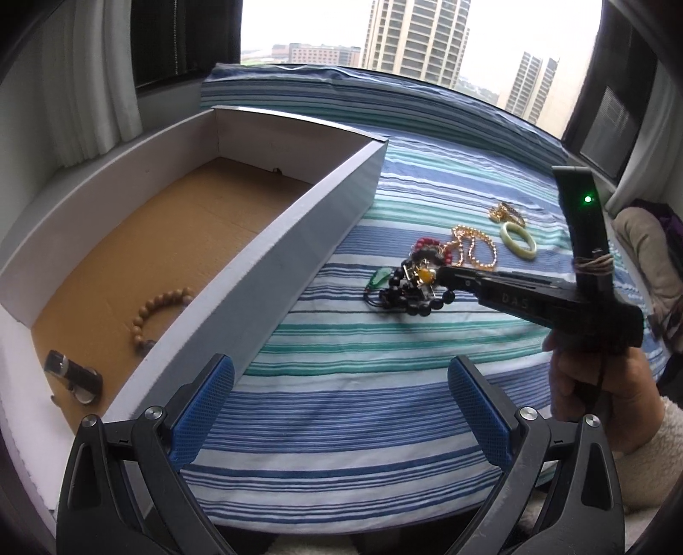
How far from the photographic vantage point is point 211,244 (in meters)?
0.284

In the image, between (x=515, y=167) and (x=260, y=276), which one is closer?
(x=260, y=276)

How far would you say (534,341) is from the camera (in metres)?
0.255

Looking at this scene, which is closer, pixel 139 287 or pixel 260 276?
pixel 260 276

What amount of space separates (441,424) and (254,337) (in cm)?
17.6

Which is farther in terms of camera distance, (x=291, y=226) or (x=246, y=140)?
(x=246, y=140)

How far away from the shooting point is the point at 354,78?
52.7cm

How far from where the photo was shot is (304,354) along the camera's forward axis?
0.736ft

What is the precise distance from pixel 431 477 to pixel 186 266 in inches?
12.66

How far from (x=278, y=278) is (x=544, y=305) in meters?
0.180

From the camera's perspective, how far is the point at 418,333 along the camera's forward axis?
0.250m

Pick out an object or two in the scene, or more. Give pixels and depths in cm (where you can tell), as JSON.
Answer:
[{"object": "fleece sleeve", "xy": [651, 455]}, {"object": "white box", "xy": [298, 239], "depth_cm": 19.5}, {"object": "wooden bead bracelet", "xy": [158, 307]}]

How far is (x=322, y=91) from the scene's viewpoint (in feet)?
1.756

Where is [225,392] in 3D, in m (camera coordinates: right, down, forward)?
(-0.050, 0.048, 0.100)

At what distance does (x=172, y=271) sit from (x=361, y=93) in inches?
23.76

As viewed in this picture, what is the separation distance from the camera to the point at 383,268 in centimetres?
29.5

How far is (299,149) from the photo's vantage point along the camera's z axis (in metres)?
0.343

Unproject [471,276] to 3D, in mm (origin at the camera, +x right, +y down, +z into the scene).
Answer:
(108, -5, 196)
